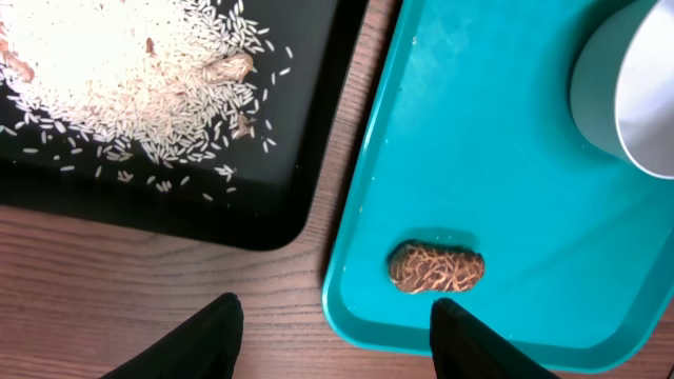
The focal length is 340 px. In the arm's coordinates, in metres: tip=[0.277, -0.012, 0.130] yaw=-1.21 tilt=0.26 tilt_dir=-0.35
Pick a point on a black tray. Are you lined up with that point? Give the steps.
Black tray: pixel (254, 219)
Going straight down, the gripper lands at: (302, 194)
Offset right in the image ≈ -0.030 m
Offset up in the image ≈ -0.018 m
Image right, in the arm's axes = (cos(yaw), sin(yaw)) = (cos(-1.21), sin(-1.21)) = (0.353, -0.936)
Image up, in the arm's axes = (-sin(yaw), cos(yaw)) = (0.936, 0.353)
Move = offset right × image right + offset up × image up = -0.030 × (0.353, -0.936) + (-0.018) × (0.936, 0.353) = (-0.027, 0.022) m
Goal = tip + move = (0.277, -0.012) + (-0.027, 0.022) = (0.250, 0.010) m
Distance to move = √((-0.027)² + 0.022²) = 0.035 m
Lined up (within 0.02 m)? 0.035 ≥ 0.02, so no
